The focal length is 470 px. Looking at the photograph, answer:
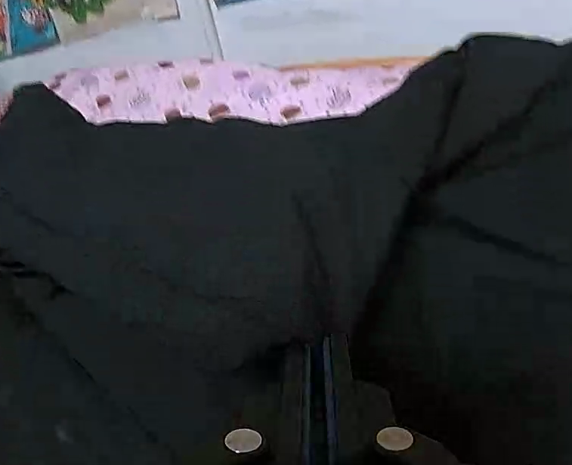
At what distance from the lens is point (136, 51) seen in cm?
67.1

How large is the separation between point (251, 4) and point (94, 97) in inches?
10.05

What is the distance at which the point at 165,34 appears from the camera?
0.638 meters

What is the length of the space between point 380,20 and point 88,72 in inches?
14.08

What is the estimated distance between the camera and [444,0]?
0.490m

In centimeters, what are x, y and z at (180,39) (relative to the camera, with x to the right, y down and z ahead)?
(-15.8, -28.3, 63.8)

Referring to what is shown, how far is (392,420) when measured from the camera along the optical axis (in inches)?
3.28

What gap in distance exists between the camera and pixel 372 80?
0.412m

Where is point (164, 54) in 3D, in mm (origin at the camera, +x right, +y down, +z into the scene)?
(-188, -270, 661)

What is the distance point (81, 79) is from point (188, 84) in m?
0.135

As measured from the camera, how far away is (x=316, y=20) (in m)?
0.559

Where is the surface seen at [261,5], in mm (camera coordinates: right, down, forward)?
(-36, -301, 570)

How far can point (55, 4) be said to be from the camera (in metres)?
0.652

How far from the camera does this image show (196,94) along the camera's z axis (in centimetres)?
43.6

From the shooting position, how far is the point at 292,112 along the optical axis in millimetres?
397

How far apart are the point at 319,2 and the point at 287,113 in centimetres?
24.1
